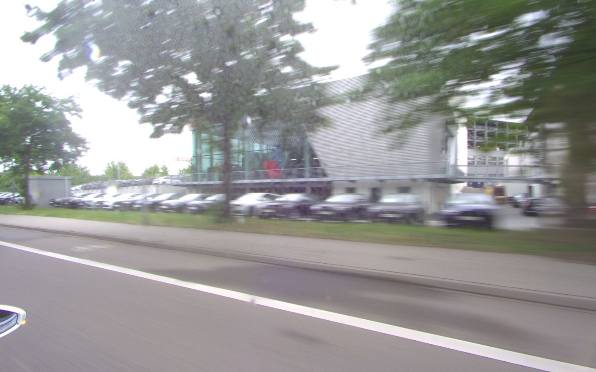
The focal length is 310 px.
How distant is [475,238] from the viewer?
7.67 meters

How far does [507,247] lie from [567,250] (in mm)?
1088

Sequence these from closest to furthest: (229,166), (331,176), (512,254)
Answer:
(512,254), (229,166), (331,176)

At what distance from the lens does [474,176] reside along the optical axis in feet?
87.5

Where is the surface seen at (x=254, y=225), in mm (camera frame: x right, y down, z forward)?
(-1569, 1388, 11149)

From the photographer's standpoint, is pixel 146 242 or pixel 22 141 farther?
pixel 22 141

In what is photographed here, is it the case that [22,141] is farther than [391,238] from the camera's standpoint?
Yes

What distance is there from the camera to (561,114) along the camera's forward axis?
943cm

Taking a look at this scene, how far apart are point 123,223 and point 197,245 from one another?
714 cm

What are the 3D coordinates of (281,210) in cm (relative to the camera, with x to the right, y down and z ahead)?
(-73, 109, 1398)

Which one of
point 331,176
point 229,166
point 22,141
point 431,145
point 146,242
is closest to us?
point 146,242

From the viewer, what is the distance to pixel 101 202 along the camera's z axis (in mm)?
22591

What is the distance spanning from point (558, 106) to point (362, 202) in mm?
7487

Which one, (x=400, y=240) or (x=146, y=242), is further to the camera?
(x=146, y=242)

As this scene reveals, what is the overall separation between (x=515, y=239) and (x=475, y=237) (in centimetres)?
87

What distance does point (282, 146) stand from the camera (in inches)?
411

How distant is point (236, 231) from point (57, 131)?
60.2 feet

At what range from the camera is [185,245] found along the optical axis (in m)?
8.25

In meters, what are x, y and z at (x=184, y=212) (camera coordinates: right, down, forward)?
(-5.76, 1.31, 15.57)

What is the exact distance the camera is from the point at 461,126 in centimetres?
998

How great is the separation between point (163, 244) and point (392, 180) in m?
22.3

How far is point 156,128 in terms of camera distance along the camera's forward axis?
12.4 metres

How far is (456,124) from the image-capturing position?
9922mm
